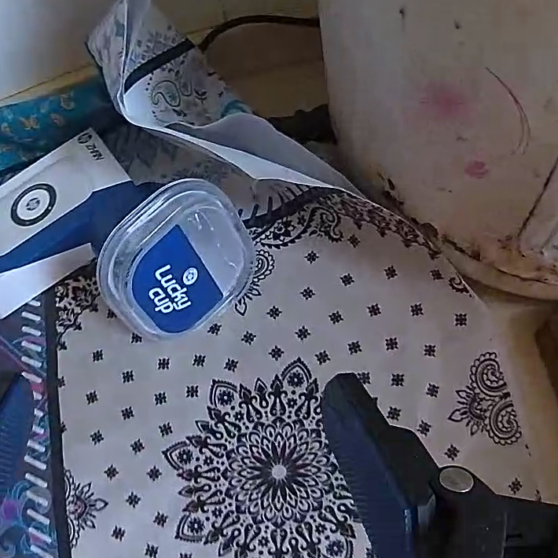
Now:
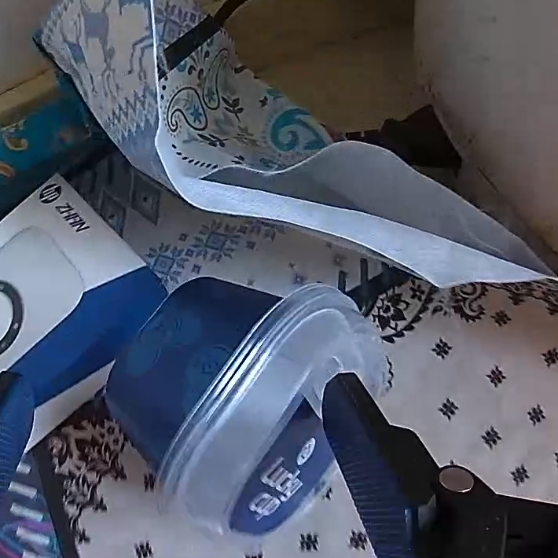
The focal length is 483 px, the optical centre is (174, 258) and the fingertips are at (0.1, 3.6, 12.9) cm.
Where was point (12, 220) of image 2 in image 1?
[57, 152]
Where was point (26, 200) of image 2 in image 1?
[69, 141]
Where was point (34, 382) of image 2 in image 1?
[53, 238]
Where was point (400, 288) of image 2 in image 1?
[291, 217]
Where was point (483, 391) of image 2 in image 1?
[336, 287]
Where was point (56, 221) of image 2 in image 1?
[84, 153]
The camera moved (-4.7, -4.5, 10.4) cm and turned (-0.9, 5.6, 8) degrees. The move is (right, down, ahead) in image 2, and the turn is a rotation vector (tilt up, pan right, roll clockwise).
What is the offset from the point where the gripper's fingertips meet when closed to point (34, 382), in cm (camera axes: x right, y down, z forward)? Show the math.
In image 1: (53, 238)
Lens distortion: small
With the camera's turn undone = (53, 238) rotated by (0.9, -5.6, -8) degrees = (-1, 251)
Disparity in y = 251 - 382 = -131 px
Pixels from centre = 251 - 258 = -7 px
Depth = (focal length · move down - pixels from centre · move ahead) / disparity = (483 · (-4.5) - (-7) · 10.4) / (-131) = (-2173.5 - (-72.8)) / (-131) = -2100.7 / (-131) = 16.0 cm
Right of the camera ≈ -4.9 cm
Down from the camera ≈ 4.3 cm
From the fingertips = (right, down, depth) - fingertips = (-4.9, 4.3, 16.0) - (0.1, 3.6, 12.9) = (-5.0, 0.7, 3.1) cm
Is that point where the fingertips would close? no
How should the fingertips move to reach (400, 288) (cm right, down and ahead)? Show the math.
In image 1: (291, 217)
Lens distortion: too large to triangulate
Depth ≈ 16.1 cm
Right of the camera ≈ 8.2 cm
Down from the camera ≈ 1.1 cm
From the fingertips = (right, down, depth) - fingertips = (8.2, 1.1, 16.1) - (0.1, 3.6, 12.9) = (8.1, -2.5, 3.2) cm
Is that point where the fingertips would close? no
